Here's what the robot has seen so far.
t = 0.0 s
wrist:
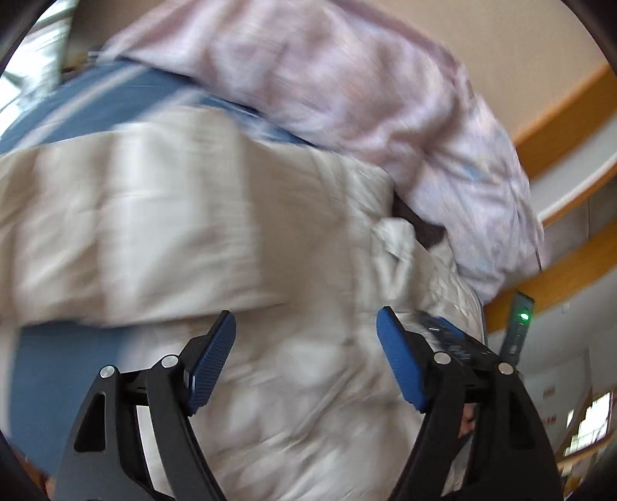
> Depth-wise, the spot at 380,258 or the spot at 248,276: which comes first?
The spot at 248,276.
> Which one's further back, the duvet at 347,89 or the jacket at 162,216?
The duvet.
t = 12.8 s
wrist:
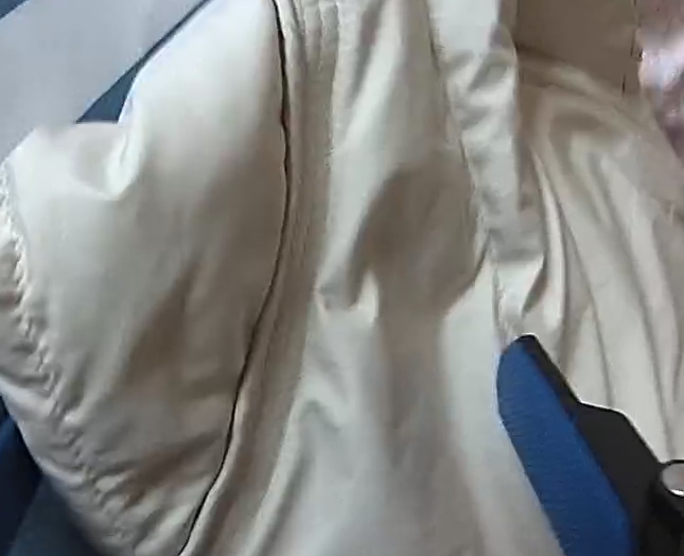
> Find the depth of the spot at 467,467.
12.2 centimetres.
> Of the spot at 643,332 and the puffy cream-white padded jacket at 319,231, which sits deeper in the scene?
The spot at 643,332.
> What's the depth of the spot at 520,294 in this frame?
13.6 centimetres.
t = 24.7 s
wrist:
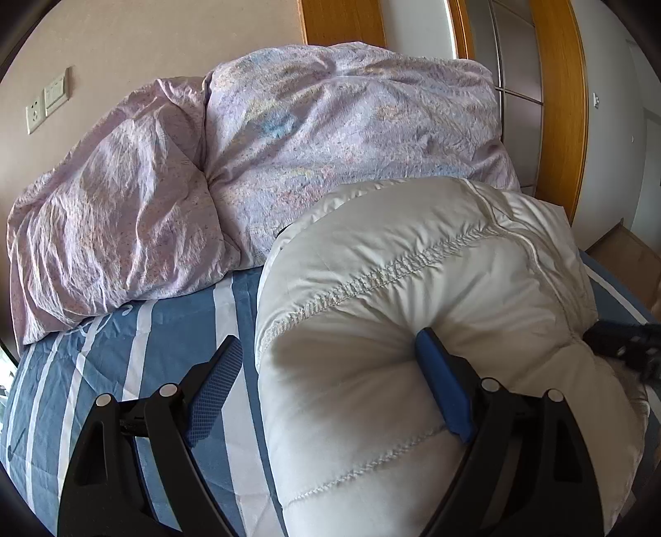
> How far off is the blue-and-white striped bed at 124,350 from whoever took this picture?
24.0 centimetres.
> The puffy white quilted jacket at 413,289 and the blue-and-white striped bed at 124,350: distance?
34.9 centimetres.
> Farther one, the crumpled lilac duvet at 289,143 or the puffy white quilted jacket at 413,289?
The crumpled lilac duvet.
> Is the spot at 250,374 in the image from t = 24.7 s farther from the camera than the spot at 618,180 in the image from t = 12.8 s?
Yes.
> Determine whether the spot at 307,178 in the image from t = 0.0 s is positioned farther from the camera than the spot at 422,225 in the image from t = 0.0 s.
No.
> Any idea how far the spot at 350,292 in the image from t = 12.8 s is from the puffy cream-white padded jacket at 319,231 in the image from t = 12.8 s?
1.1 centimetres.
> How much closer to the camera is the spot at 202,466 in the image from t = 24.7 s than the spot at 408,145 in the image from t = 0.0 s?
20.2 centimetres.
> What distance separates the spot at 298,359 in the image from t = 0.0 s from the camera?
16.0 centimetres.
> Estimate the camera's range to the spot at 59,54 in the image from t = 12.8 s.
12.4 centimetres.
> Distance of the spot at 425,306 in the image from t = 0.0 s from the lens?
30.5 centimetres.
